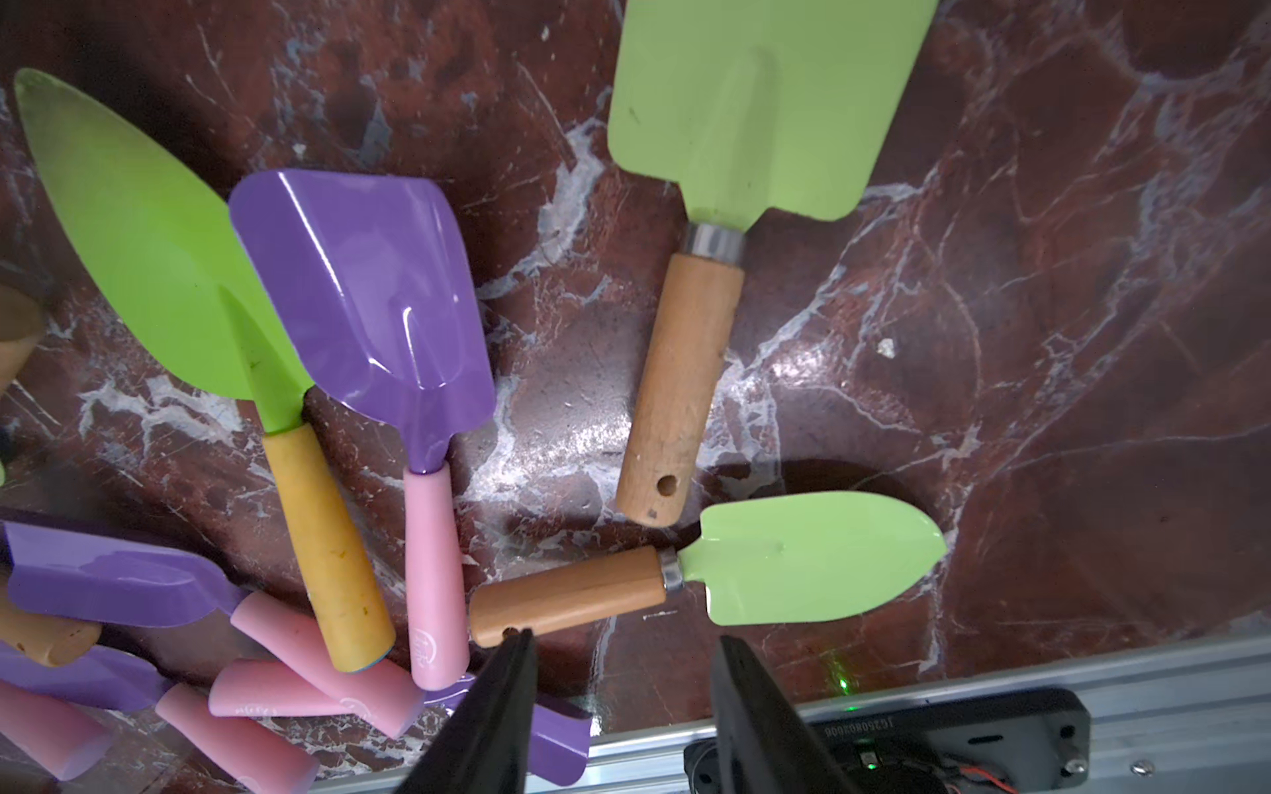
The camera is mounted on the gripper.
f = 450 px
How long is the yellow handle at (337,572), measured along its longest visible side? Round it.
Approximately 10 cm.
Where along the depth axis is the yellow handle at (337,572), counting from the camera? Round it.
Approximately 18 cm.
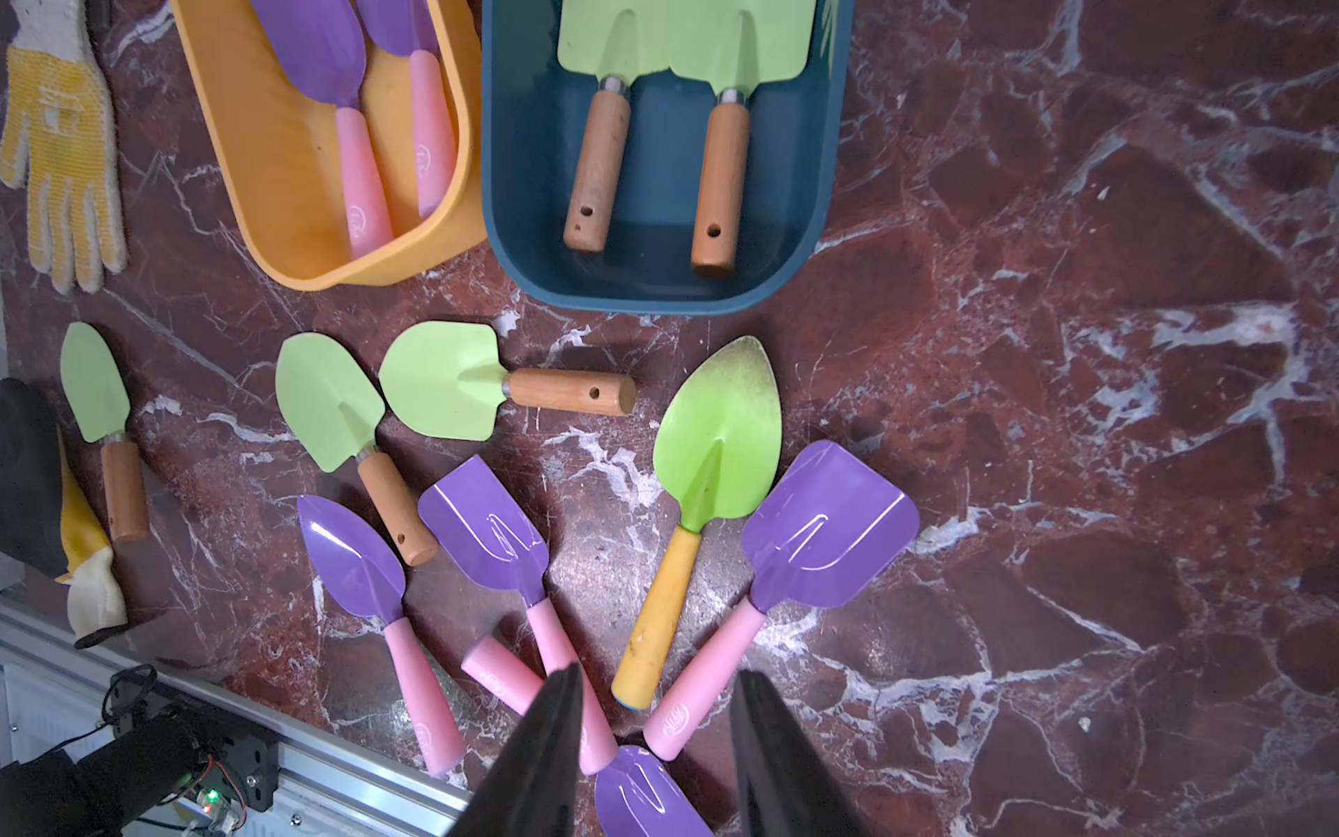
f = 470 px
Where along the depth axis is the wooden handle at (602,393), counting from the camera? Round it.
Approximately 26 cm.
